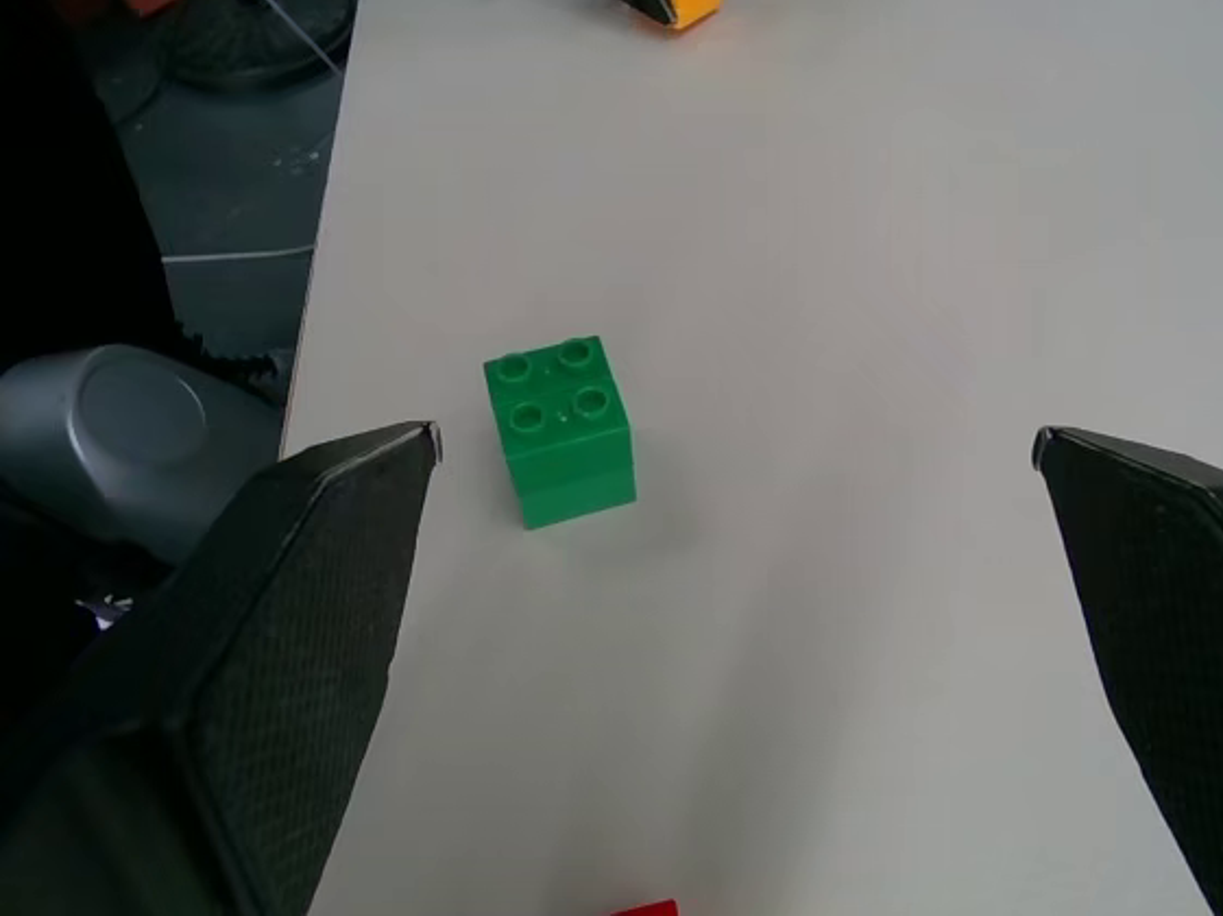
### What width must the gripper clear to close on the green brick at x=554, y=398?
1.1 inches

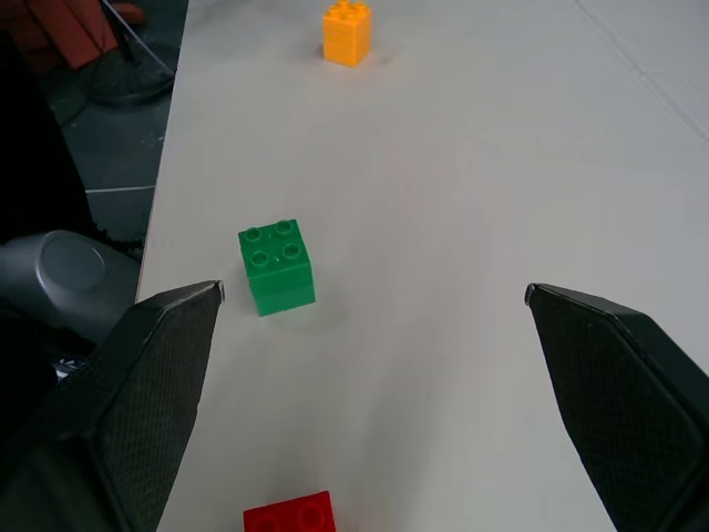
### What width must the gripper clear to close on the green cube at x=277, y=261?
1.1 inches

